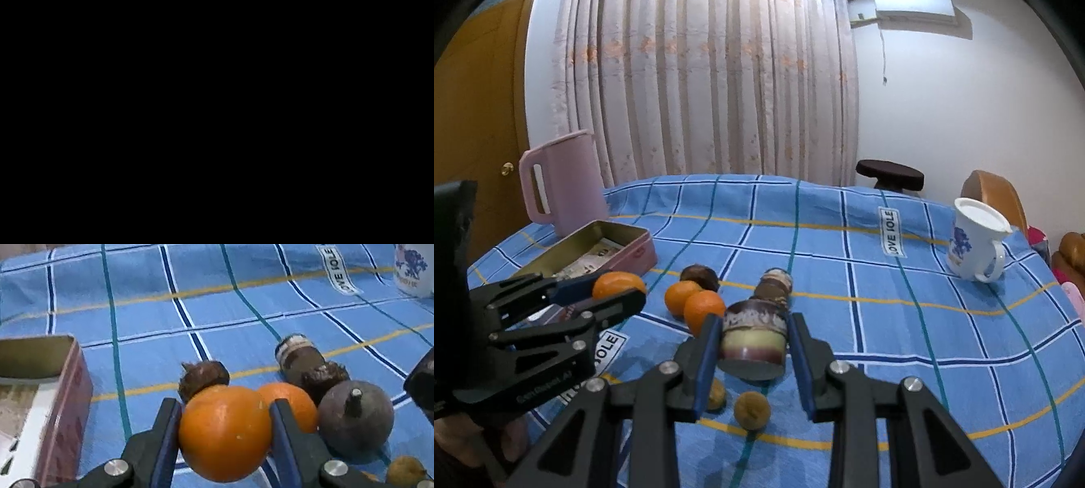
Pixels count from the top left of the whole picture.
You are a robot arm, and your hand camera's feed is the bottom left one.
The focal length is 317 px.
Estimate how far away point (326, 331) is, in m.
0.322
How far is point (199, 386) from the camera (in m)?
0.211
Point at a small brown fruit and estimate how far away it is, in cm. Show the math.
Position in the image: (204, 377)
Edges: (178, 386), (222, 365)
Size in pixels = √((222 - 178)² + (386 - 365)²) = 49 px
True size ≈ 3.5 cm
Distance from the camera = focal length × true size / size in pixels = 317 × 3.5 / 49 = 22.6 cm
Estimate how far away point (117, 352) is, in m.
0.290
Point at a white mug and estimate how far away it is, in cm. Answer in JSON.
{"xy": [422, 266], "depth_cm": 38.0}
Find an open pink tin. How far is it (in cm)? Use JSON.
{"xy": [65, 410], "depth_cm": 17.8}
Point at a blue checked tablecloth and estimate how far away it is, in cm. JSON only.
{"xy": [168, 302], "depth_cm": 37.7}
